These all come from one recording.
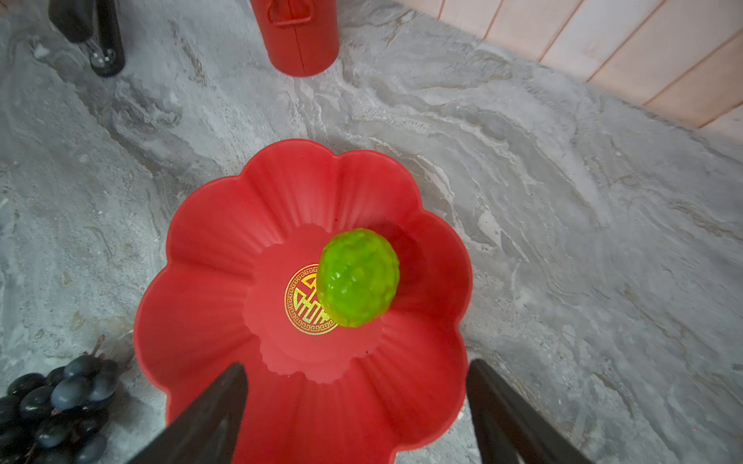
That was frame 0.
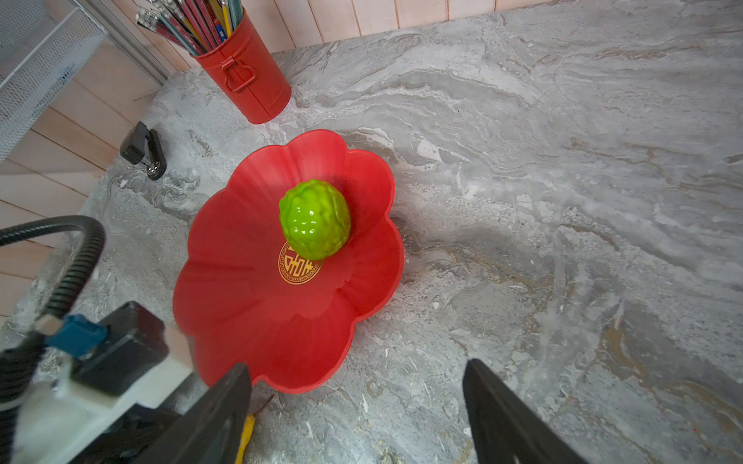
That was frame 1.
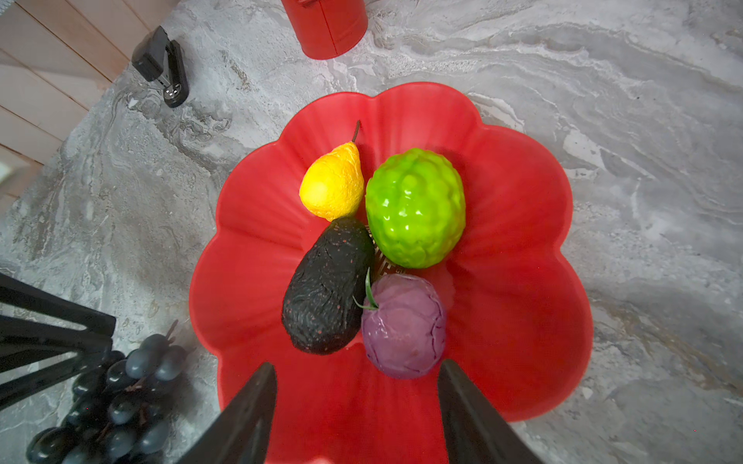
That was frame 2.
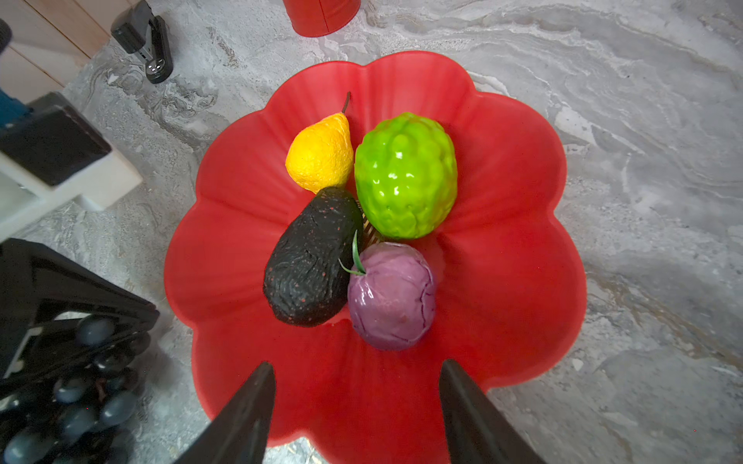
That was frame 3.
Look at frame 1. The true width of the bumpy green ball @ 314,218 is 6.5 cm.
